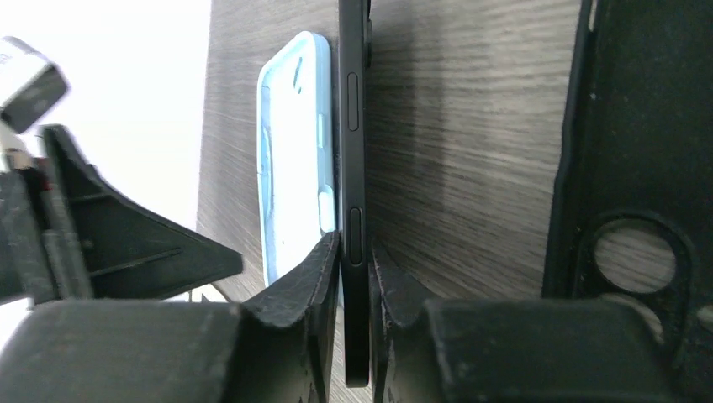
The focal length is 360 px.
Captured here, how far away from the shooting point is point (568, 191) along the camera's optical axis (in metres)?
0.095

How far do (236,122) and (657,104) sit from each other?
0.281 meters

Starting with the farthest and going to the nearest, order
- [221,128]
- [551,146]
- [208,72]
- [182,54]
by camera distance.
[182,54]
[208,72]
[221,128]
[551,146]

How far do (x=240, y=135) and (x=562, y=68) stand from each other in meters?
0.247

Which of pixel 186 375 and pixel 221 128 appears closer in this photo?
pixel 186 375

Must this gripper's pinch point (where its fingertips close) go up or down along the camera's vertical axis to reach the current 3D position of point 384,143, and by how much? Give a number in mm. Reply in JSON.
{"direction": "up", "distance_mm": 43}

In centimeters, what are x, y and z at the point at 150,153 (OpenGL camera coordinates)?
(-25.7, 6.1, -44.4)

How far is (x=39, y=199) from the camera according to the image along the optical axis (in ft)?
0.599

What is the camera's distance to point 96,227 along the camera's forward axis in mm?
181

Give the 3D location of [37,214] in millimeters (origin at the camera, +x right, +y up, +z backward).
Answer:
(-159, -6, -179)

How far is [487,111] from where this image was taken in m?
0.119

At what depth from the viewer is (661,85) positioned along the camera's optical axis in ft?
0.263

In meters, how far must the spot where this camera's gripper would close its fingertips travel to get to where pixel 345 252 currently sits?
0.034

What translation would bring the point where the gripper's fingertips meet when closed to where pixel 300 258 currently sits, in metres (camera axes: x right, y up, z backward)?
(-0.031, -0.016, -0.063)

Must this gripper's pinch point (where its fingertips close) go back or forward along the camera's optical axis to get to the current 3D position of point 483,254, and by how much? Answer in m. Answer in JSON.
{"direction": "back", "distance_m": 0.029}

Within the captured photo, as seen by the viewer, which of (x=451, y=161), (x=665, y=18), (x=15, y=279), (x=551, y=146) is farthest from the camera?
(x=15, y=279)

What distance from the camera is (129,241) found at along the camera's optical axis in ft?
0.619

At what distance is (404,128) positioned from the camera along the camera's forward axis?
0.485ft

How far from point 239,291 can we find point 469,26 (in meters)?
0.261

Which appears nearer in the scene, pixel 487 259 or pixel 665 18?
pixel 665 18

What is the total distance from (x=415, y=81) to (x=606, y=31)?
0.219 feet

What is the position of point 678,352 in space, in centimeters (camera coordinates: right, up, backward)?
(7.0, -3.3, -7.9)

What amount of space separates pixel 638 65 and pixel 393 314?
8.0 centimetres

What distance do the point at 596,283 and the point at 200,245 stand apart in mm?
190

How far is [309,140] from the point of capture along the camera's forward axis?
203 millimetres

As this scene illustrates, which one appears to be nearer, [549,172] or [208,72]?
[549,172]

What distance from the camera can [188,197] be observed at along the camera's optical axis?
18.48 inches
